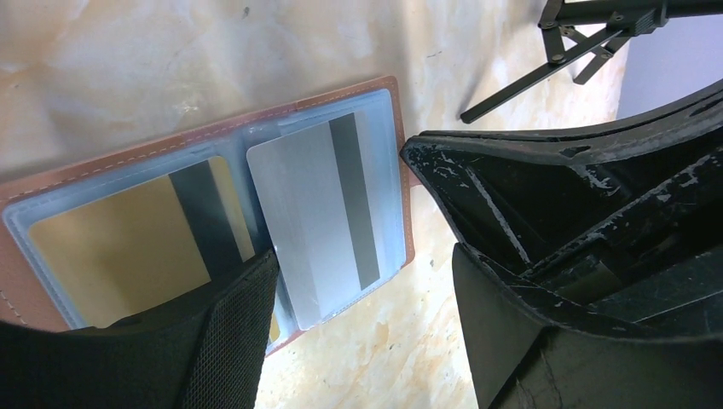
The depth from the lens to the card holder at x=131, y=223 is 0.113 m.
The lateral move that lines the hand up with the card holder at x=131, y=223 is 0.073 m left.
